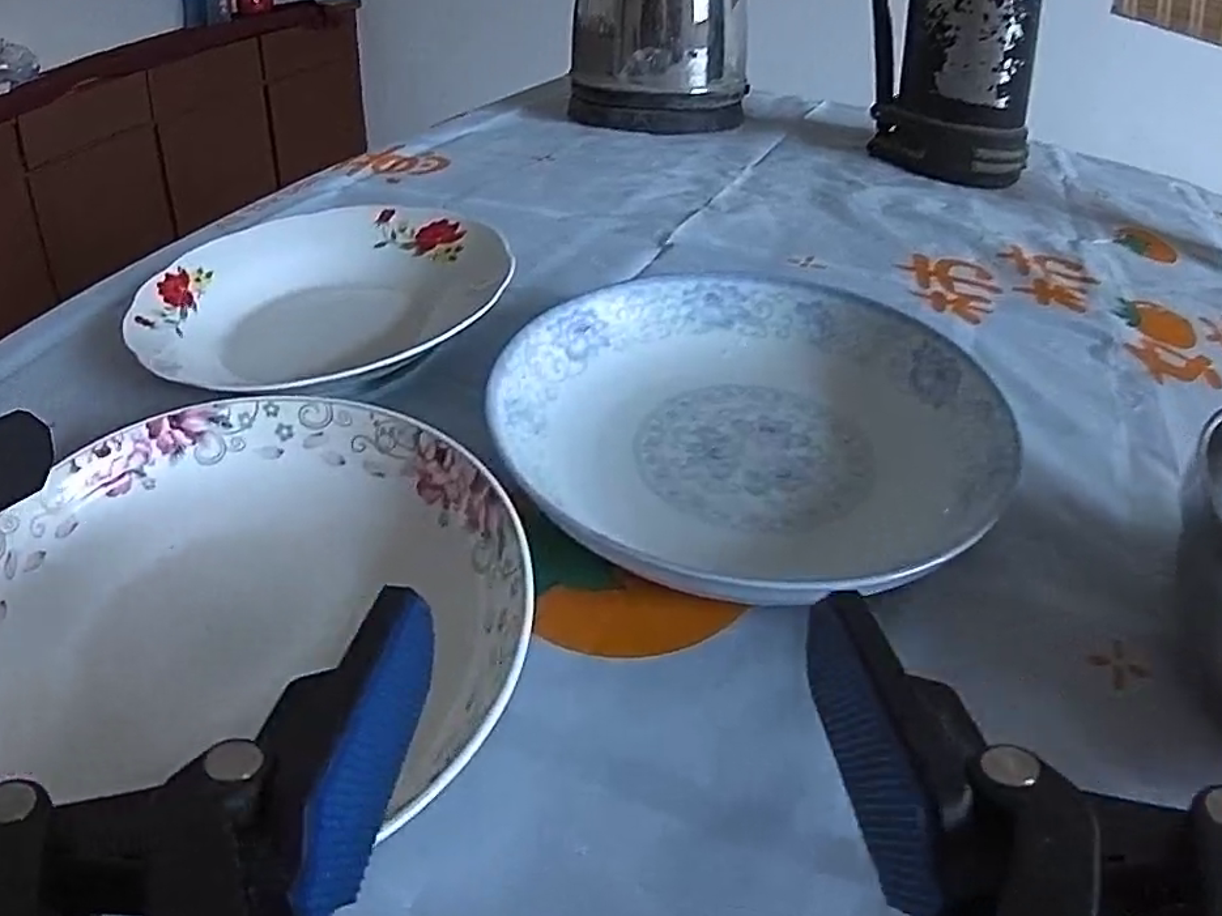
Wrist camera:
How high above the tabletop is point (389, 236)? 2.2 centimetres
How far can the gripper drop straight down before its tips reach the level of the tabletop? 6.9 centimetres
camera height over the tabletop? 17.0 centimetres
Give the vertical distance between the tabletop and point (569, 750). 0.0 centimetres
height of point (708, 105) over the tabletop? 2.3 centimetres
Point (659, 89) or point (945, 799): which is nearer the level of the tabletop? point (659, 89)
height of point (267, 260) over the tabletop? 1.9 centimetres
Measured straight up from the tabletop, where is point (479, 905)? 0.0 centimetres
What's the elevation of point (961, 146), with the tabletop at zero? 3.1 centimetres
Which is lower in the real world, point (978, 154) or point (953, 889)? point (978, 154)
